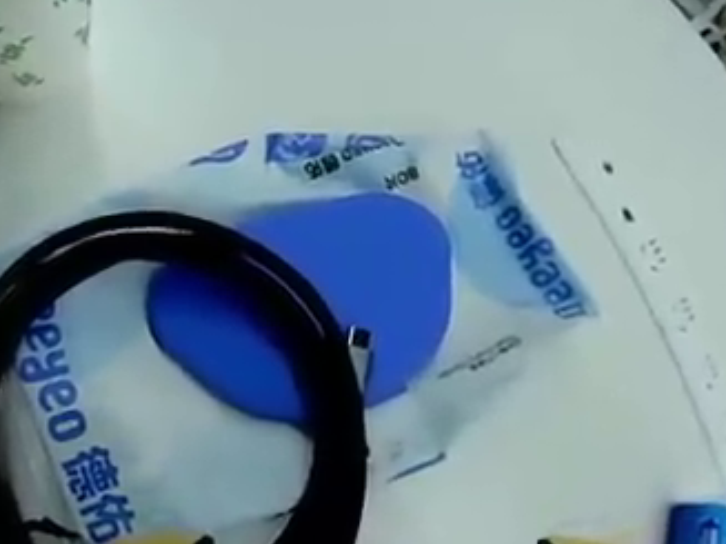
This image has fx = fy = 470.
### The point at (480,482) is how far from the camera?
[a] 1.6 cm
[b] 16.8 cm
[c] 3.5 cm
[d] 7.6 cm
b

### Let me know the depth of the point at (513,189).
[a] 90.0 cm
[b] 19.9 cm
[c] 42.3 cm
b

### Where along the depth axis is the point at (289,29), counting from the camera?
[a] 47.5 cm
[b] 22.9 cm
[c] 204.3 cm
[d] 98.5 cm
b

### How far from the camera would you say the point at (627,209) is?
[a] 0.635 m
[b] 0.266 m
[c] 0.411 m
b

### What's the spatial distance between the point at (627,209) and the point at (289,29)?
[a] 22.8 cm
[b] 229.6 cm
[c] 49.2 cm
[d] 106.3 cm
a

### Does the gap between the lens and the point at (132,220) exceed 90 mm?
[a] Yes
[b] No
a

